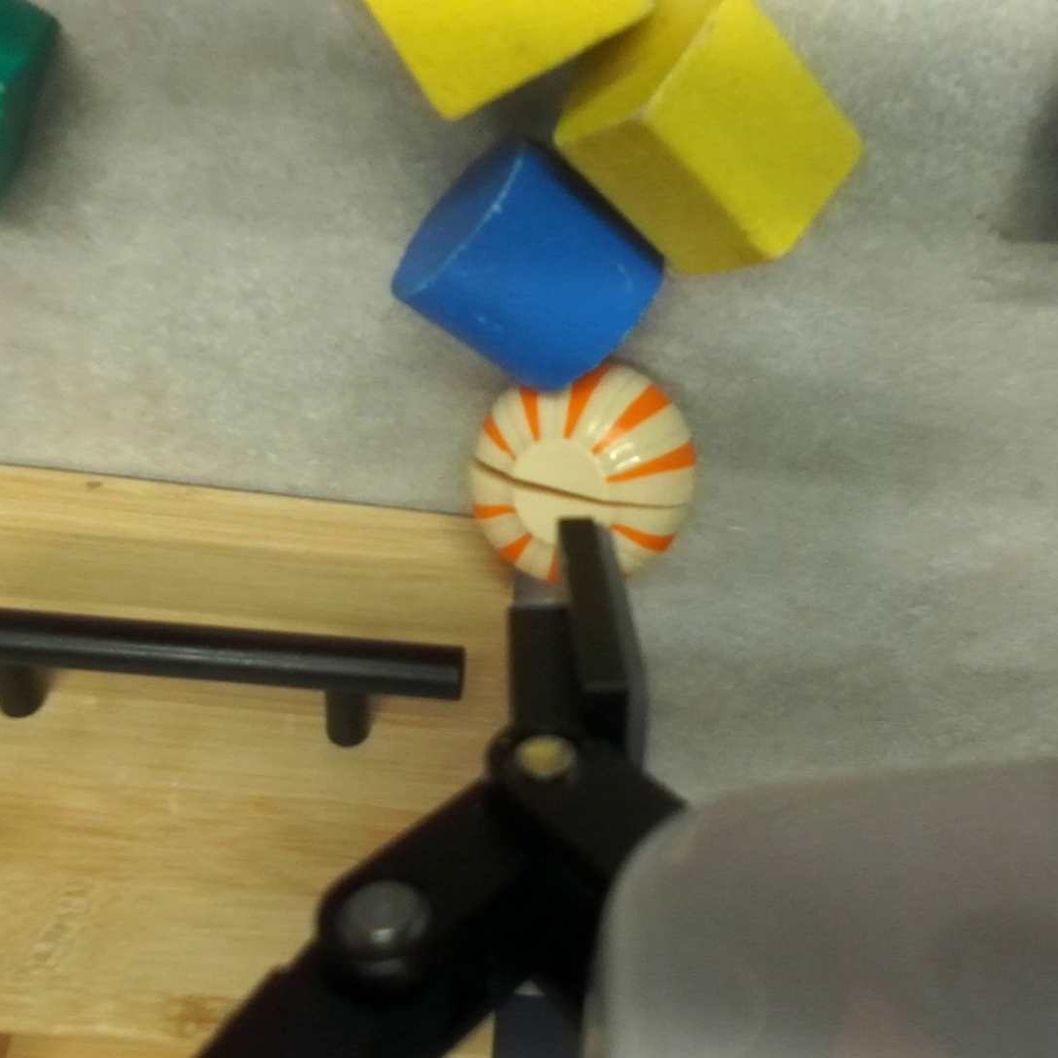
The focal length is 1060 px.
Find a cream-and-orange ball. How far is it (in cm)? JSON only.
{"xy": [609, 446], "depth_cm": 23.7}
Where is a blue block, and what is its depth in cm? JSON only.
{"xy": [527, 263], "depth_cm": 20.7}
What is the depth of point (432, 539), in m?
0.295
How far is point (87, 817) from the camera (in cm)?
22.9
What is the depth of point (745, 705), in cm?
38.6
